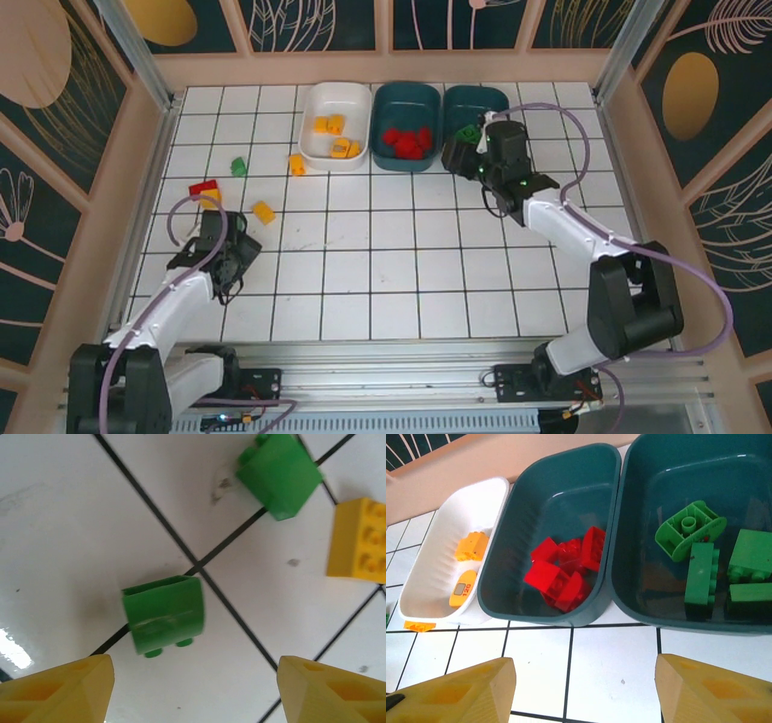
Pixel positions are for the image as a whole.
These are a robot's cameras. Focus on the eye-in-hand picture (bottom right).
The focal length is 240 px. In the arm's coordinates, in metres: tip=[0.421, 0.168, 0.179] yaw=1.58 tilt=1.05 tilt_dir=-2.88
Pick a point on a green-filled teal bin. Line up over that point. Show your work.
Green-filled teal bin: pixel (724, 476)
Going straight down, the gripper lands at: (654, 697)
Error right in the picture ≈ 0.126 m
Error up in the picture ≈ 0.233 m
Picture right, in the arm's axes = (cos(yaw), sin(yaw)) = (cos(1.58), sin(1.58)) = (-0.009, 1.000)
Picture up, in the arm's axes = (-sin(yaw), cos(yaw)) = (-1.000, -0.009)
Move = error right · picture right + error up · picture up = 0.126 · (-0.009, 1.000) + 0.233 · (-1.000, -0.009) = (-0.234, 0.124) m
Goal = tip + move = (0.421, 0.168) + (-0.234, 0.124) = (0.187, 0.292) m
Distance to move = √((-0.234)² + 0.124²) = 0.265 m
Lined up before moving (within 0.02 m)? 0.265 ≥ 0.02, so no
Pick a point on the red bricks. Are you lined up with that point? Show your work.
Red bricks: pixel (561, 575)
Going straight down, the gripper lands at: (654, 697)
Error right in the picture ≈ -0.070 m
Error up in the picture ≈ 0.123 m
Picture right, in the arm's axes = (cos(yaw), sin(yaw)) = (cos(1.58), sin(1.58)) = (-0.009, 1.000)
Picture up, in the arm's axes = (-sin(yaw), cos(yaw)) = (-1.000, -0.009)
Move = error right · picture right + error up · picture up = -0.070 · (-0.009, 1.000) + 0.123 · (-1.000, -0.009) = (-0.122, -0.071) m
Goal = tip + move = (0.421, 0.168) + (-0.122, -0.071) = (0.299, 0.097) m
Distance to move = √((-0.122)² + (-0.071)²) = 0.141 m
Lined up (within 0.02 m)? 0.141 ≥ 0.02, so no
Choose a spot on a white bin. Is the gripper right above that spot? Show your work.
White bin: pixel (428, 572)
Going straight down, the gripper lands at: (654, 697)
Error right in the picture ≈ -0.324 m
Error up in the picture ≈ 0.199 m
Picture right, in the arm's axes = (cos(yaw), sin(yaw)) = (cos(1.58), sin(1.58)) = (-0.009, 1.000)
Picture up, in the arm's axes = (-sin(yaw), cos(yaw)) = (-1.000, -0.009)
Move = error right · picture right + error up · picture up = -0.324 · (-0.009, 1.000) + 0.199 · (-1.000, -0.009) = (-0.196, -0.326) m
Goal = tip + move = (0.421, 0.168) + (-0.196, -0.326) = (0.225, -0.158) m
Distance to move = √((-0.196)² + (-0.326)²) = 0.380 m
Lined up (within 0.02 m)? 0.380 ≥ 0.02, so no
